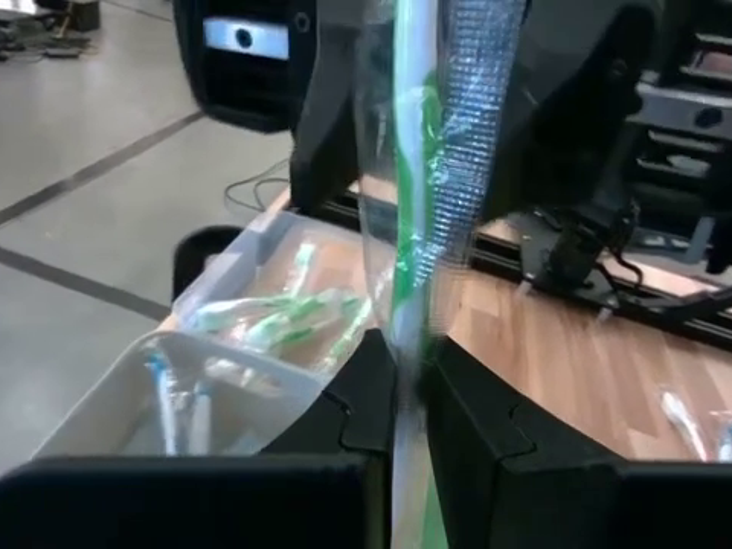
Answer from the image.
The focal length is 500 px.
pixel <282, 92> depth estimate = 7.0 inches
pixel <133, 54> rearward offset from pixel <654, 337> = 127.3 inches
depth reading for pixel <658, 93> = 5.4 inches
